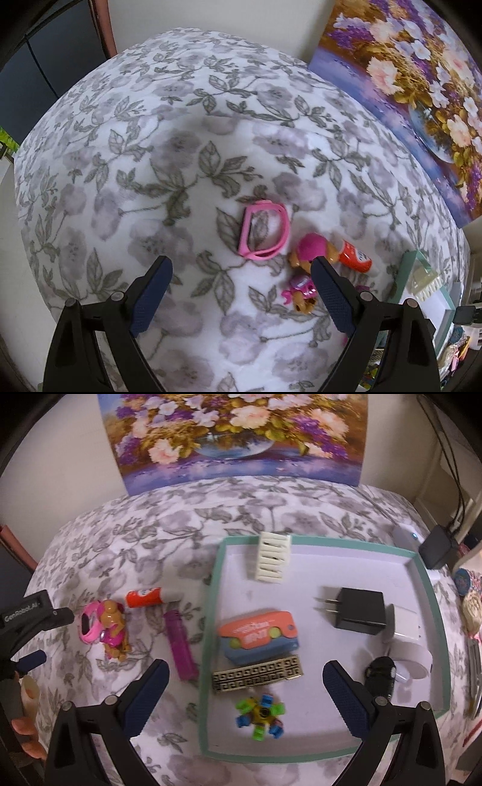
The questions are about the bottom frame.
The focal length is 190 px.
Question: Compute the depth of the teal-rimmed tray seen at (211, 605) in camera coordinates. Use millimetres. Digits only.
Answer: 179

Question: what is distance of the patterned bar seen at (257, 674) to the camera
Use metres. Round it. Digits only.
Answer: 0.16

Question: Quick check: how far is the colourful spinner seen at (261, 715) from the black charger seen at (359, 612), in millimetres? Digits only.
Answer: 130

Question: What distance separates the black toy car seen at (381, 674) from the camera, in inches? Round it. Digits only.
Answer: 5

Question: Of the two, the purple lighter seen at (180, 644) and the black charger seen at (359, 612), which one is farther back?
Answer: purple lighter

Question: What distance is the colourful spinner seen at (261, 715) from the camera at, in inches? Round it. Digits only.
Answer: 5

